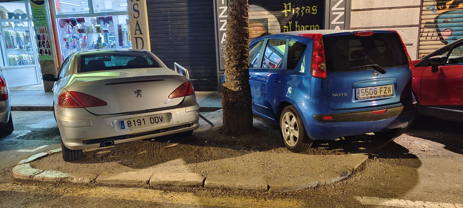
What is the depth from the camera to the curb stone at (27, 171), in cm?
380.1
